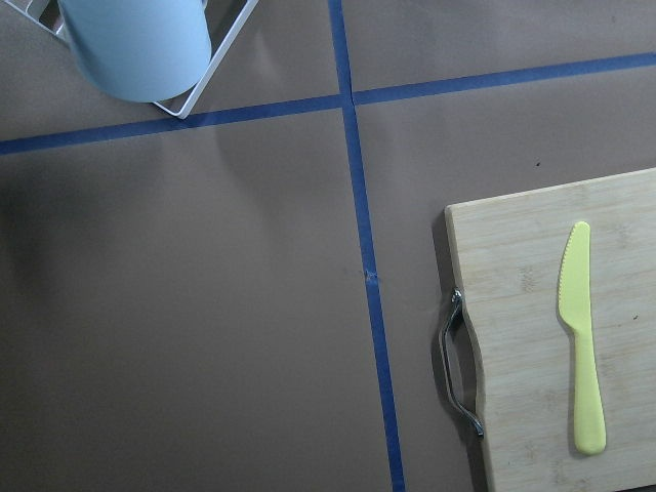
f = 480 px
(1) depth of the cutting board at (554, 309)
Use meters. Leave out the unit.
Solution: 0.347
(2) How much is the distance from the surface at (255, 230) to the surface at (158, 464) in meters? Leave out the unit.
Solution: 0.195
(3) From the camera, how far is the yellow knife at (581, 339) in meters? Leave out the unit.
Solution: 0.346
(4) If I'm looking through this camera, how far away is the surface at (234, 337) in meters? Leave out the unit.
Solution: 0.362
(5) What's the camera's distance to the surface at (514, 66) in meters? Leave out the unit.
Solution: 0.355
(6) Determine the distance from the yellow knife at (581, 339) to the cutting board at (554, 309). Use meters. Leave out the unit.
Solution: 0.030
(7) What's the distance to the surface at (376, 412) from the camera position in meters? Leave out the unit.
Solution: 0.366
